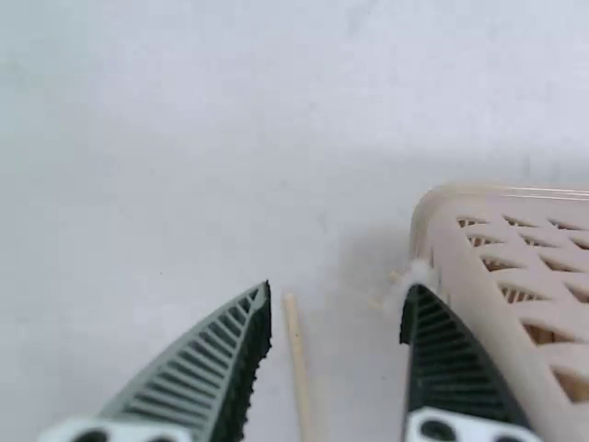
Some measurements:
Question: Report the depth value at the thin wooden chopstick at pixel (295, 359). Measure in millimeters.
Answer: Estimated at 242 millimeters.

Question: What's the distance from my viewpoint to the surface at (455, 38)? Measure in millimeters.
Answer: Depth: 224 millimeters.

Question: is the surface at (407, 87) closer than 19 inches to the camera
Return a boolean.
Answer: True

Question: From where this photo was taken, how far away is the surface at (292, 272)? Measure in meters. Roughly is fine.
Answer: 0.24 meters from the camera.

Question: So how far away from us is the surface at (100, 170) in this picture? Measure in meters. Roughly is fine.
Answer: Around 0.25 meters.

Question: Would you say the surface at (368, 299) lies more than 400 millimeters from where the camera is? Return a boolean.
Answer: False

